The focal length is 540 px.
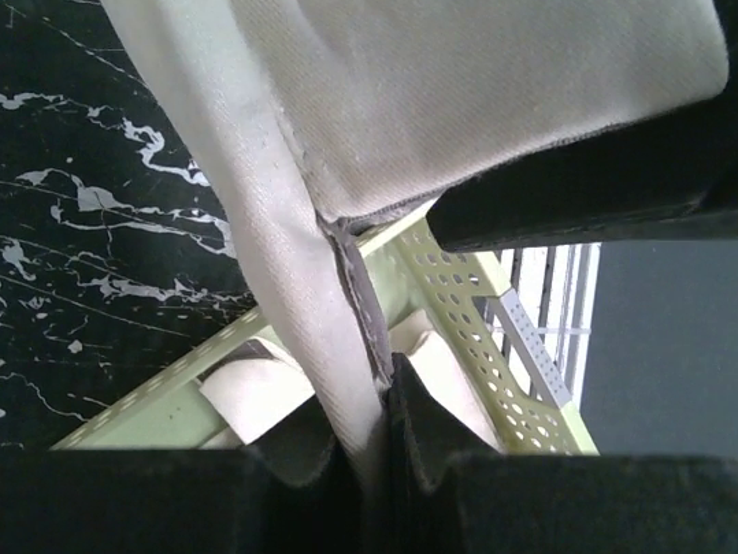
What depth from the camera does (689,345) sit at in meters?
0.46

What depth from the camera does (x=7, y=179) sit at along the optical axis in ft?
0.90

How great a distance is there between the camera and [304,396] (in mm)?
306

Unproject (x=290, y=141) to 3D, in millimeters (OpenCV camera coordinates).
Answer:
(-13, -23, 94)

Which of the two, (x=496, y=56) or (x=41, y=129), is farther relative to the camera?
(x=41, y=129)

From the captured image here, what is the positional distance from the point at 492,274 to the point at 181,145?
186mm

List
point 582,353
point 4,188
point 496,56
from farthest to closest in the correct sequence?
point 582,353 → point 4,188 → point 496,56

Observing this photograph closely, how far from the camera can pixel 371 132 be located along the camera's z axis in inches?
3.59

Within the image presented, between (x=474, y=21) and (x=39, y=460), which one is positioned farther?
(x=474, y=21)

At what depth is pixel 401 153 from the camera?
3.54 inches

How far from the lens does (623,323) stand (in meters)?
0.43

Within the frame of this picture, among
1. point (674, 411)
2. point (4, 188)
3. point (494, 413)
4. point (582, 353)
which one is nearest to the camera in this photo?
point (4, 188)

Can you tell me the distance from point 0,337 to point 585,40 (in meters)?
0.30

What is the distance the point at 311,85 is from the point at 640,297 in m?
0.41

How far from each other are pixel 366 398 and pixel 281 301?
23mm

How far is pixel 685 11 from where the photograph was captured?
75 mm

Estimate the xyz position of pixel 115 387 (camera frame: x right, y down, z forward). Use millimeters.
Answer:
(-141, 62, 297)

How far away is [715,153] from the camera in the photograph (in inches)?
2.96

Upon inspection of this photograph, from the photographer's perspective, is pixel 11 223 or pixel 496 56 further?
pixel 11 223

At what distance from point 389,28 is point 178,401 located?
26.7 centimetres

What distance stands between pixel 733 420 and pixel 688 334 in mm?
105

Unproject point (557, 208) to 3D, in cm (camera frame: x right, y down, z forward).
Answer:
(3.3, -1.2, 9.3)

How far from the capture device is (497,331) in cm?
34.7
